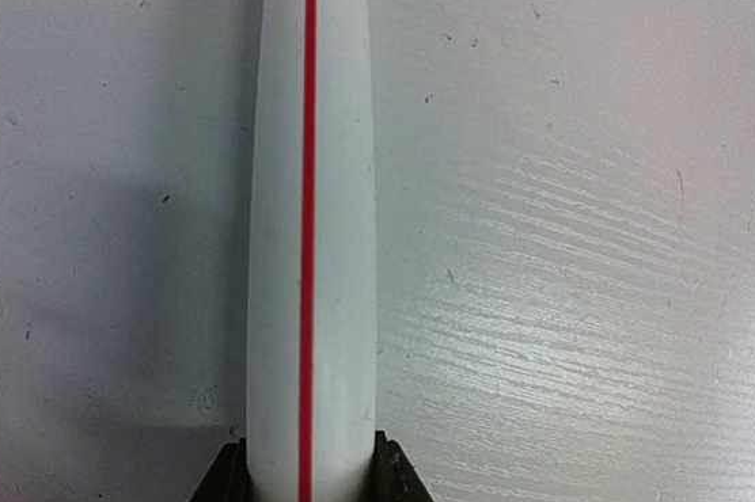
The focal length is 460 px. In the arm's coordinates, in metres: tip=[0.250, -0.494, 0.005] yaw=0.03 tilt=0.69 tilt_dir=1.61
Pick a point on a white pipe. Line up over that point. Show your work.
White pipe: at (337, 451)
Where the gripper would land: (317, 453)
Gap right in the image ≈ 0.004 m
Gap up in the image ≈ 0.004 m
Image right, in the arm's axes = (cos(yaw), sin(yaw)) = (cos(0.03), sin(0.03)) = (1.000, 0.030)
Image up, in the arm's axes = (-sin(yaw), cos(yaw)) = (-0.030, 1.000)
Move = gap right × image right + gap up × image up = 0.004 × (1.000, 0.030) + 0.004 × (-0.030, 1.000) = (0.004, 0.004) m
New position = tip + move = (0.250, -0.494) + (0.004, 0.004) = (0.254, -0.490) m
Length of the move = √(0.004² + 0.004²) = 0.006 m
Lined up to begin with (within 0.02 m)? 0.006 < 0.02, so yes
